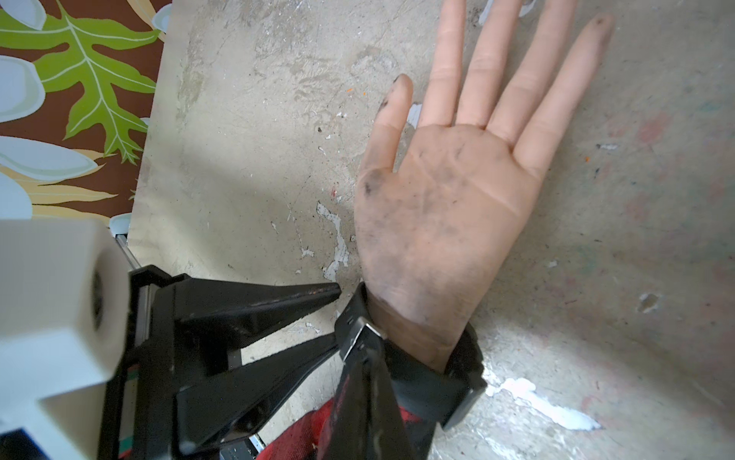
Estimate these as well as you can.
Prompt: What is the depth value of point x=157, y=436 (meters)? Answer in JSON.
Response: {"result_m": 0.097}

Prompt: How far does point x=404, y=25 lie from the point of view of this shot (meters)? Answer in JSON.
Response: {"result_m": 0.195}

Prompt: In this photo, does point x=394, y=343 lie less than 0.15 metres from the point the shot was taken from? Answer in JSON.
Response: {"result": true}

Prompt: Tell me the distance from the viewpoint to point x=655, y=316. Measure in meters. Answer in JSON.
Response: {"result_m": 0.117}

